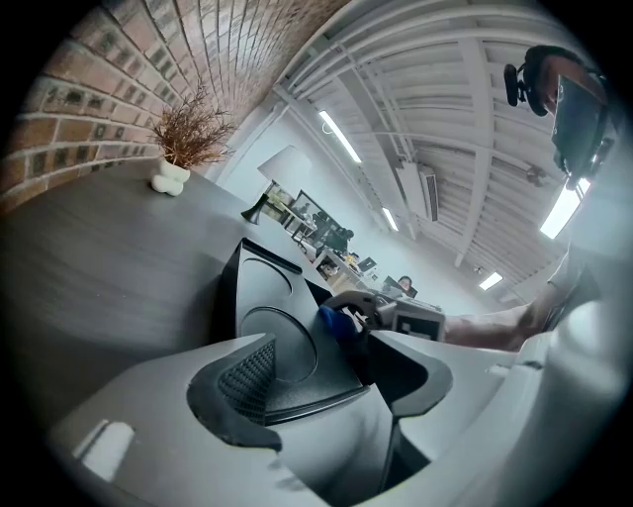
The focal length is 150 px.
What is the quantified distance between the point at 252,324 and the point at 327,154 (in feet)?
12.792

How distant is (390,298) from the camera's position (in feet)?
0.625

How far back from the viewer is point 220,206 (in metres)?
0.511

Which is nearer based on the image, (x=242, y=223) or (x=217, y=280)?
(x=217, y=280)

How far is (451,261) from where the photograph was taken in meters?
3.557

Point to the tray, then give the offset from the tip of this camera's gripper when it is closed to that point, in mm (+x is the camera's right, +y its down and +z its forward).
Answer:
(268, 317), offset (-64, 15, 42)

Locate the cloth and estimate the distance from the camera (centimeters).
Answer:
(334, 319), 22.3 centimeters

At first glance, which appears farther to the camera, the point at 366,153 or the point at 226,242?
the point at 366,153

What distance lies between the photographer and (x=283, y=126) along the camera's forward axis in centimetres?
264.3

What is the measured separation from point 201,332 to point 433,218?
3.921 metres

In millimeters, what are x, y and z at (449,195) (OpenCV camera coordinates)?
(2476, -1130, 2226)

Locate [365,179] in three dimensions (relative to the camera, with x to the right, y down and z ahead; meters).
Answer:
(1.258, -2.071, 3.798)

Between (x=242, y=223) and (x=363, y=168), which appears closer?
(x=242, y=223)

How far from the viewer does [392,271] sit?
14.067 ft

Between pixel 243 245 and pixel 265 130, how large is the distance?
3514 mm

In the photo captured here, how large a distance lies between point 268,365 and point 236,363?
1.52 inches

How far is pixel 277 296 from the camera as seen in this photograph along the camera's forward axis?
0.192 metres

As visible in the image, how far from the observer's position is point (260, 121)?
7.700ft

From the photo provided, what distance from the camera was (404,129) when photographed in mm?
1611
